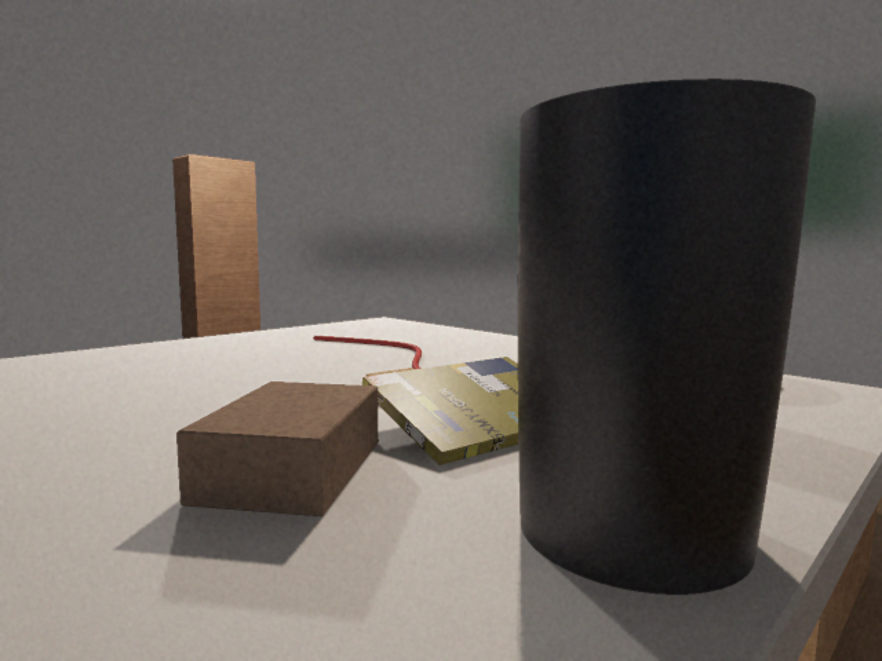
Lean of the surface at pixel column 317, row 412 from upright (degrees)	90
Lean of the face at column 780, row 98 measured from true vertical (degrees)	0
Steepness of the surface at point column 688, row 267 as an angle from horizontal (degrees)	89
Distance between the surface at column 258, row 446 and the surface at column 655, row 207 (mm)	180
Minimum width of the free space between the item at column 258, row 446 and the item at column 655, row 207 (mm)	81
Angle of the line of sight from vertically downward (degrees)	82
